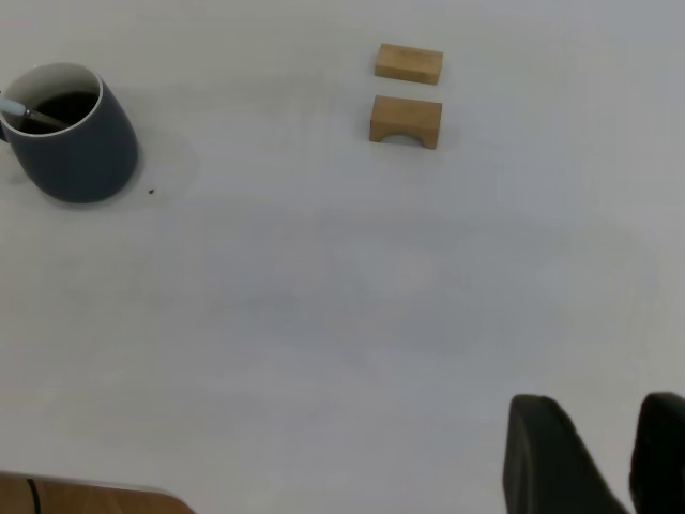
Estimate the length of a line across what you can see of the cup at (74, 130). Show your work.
Real size ≈ 9.3 cm
Edge pixels: (23, 168), (116, 100)
Size in pixels = √((116 − 23)² + (168 − 100)²) = 115 px
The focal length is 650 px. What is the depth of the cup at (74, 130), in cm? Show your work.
Depth = focal length × real size ÷ size in pixels = 650 × 9.3 ÷ 115 = 52.6 cm
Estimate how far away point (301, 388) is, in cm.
47.9
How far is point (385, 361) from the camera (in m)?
0.489
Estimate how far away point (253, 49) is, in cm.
64.0
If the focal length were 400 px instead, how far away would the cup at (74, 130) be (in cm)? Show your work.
Depth = focal length × real size ÷ size in pixels = 400 × 9.3 ÷ 115 = 32.3 cm
